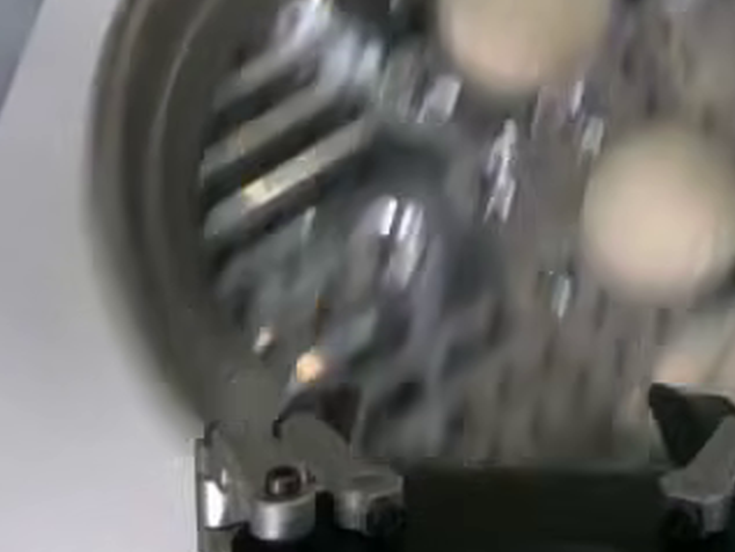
[INFO] measured depth of point [367, 325] (mm): 334
[INFO] point [154, 346] distance to camera (mm): 287
[INFO] distance camera to point [719, 200] (mm): 312
[INFO] point [10, 256] z-depth (mm): 473
[INFO] camera range to point [399, 73] (mm): 335
[INFO] point [3, 133] depth from viewpoint (mm): 473
